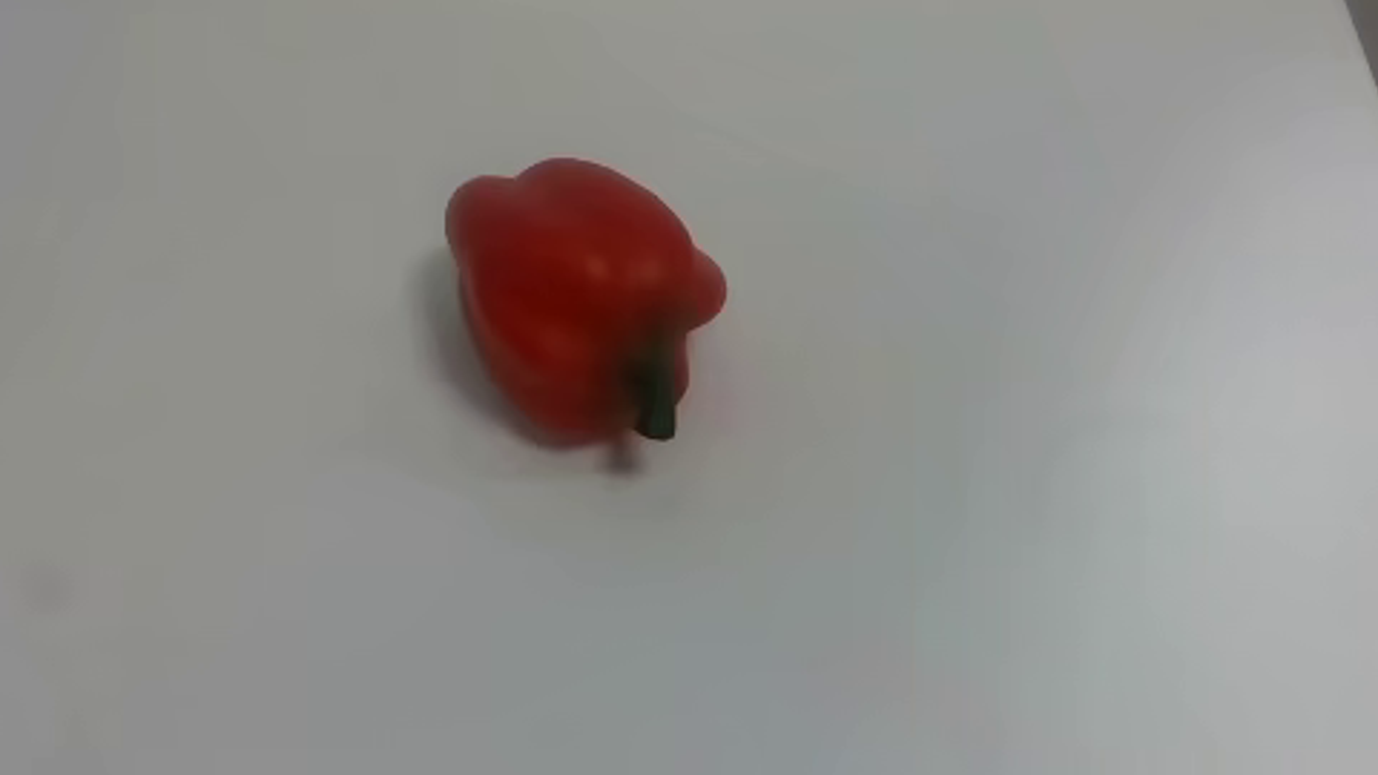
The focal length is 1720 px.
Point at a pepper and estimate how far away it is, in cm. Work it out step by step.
Position in the image: (587, 276)
Opposite edges: (560, 160), (628, 433)
Span in pixels = √((628 − 560)² + (433 − 160)²) = 281 px
True span ≈ 7.2 cm
Distance from the camera = focal length × true span / span in pixels = 1720 × 7.2 / 281 = 44.1 cm
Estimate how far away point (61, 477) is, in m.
0.435
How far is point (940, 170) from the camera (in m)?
0.503
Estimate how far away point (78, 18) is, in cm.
55.0
